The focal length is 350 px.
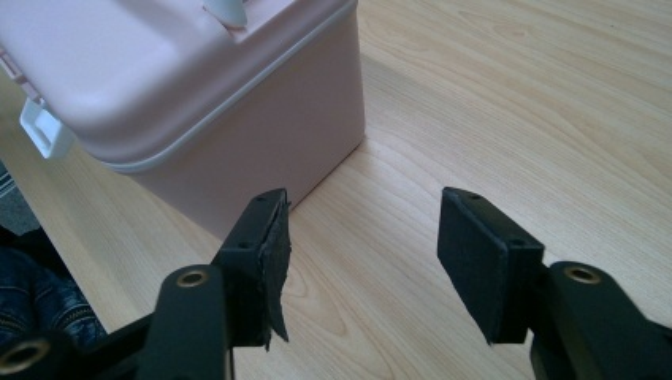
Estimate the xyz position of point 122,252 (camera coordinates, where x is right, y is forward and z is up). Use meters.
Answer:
(-0.171, 0.276, -0.051)

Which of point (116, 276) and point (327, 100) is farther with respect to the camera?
point (116, 276)

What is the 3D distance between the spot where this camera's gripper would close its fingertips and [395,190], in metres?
0.158

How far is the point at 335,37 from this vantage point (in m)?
0.181

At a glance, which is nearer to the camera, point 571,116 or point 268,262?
point 268,262

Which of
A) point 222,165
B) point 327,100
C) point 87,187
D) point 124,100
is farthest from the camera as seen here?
point 87,187

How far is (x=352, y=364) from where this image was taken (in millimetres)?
216

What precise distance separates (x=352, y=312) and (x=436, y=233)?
8.1cm

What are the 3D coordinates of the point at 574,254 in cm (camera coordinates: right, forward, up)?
(15.8, 22.5, -4.3)

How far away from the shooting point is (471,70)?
1.010 ft

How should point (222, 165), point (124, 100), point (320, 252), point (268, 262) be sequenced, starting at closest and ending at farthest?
1. point (268, 262)
2. point (124, 100)
3. point (222, 165)
4. point (320, 252)

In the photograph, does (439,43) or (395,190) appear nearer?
(395,190)

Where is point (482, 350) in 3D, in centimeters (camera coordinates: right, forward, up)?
(9.0, 20.9, -9.8)

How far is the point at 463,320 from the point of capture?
0.218 m

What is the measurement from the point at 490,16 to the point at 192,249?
34.6 centimetres

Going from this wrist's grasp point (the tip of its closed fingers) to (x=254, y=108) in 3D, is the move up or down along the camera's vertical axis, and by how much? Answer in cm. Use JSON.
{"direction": "up", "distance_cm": 4.6}

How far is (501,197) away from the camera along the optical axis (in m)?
0.251

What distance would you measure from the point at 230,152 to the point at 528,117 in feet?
0.773

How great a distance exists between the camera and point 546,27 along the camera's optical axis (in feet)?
1.040

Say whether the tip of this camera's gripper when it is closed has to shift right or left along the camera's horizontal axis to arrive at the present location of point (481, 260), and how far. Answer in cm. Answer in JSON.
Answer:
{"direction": "right", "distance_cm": 2.5}

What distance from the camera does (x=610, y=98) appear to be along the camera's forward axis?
0.896 ft

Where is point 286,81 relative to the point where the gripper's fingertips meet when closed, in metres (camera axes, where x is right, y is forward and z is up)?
(-0.034, 0.062, 0.061)

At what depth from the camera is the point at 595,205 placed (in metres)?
0.238

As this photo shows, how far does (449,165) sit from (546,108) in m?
0.095

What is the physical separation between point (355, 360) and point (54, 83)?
0.695 ft

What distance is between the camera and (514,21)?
0.326 m

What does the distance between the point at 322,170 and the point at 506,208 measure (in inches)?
5.37
